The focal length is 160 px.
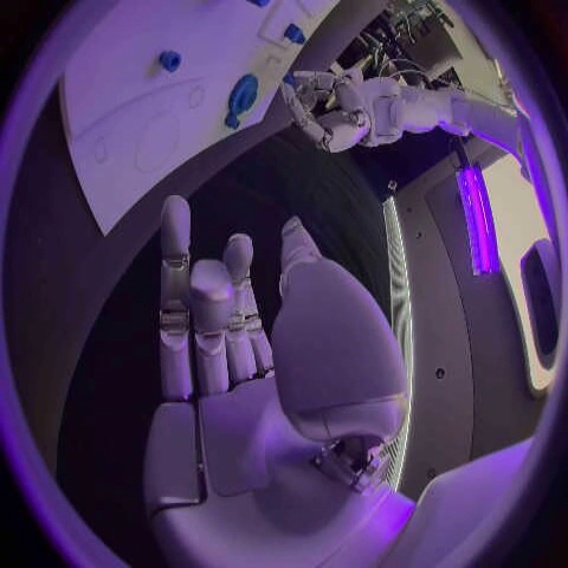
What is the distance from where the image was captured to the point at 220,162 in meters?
0.326

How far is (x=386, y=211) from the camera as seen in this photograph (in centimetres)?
294.4

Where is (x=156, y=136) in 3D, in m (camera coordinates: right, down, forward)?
(-0.134, -0.128, 0.114)

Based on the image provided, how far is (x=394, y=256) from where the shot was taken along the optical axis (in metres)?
2.344

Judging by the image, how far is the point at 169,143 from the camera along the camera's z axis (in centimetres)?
13.9

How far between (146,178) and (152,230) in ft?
0.363

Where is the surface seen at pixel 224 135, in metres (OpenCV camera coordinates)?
(-0.102, -0.219, 0.236)

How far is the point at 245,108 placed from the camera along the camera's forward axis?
19.6 centimetres

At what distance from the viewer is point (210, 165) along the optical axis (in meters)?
0.294

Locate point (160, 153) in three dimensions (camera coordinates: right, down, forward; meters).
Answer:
(-0.144, -0.126, 0.135)

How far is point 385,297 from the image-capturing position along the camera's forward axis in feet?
6.513

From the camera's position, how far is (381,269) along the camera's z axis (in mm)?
2096

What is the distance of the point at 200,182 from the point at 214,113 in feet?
0.496

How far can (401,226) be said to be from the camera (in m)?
2.402
